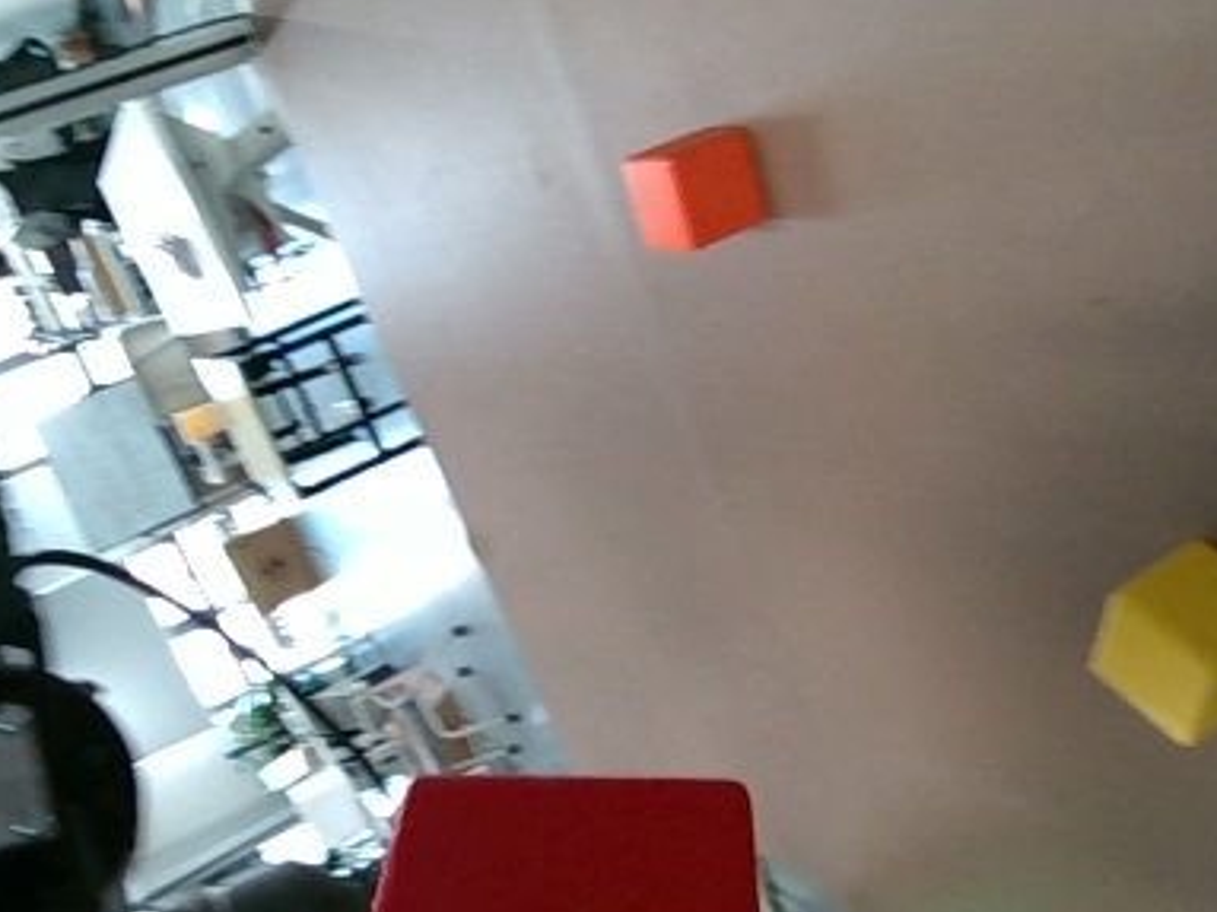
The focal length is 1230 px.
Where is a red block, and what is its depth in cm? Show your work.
Pixel: (697, 189)
Endpoints: (636, 210), (757, 170)
Apparent span = sqrt((757 - 636)^2 + (210 - 170)^2) = 127 px
True span ≈ 6.7 cm
Depth = focal length * true span / apparent span = 1230 * 6.7 / 127 = 64.9 cm
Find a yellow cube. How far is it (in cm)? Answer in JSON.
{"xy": [1193, 637], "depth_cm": 45.4}
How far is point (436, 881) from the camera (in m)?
0.165
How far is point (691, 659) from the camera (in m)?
1.077
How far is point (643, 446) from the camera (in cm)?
95.0
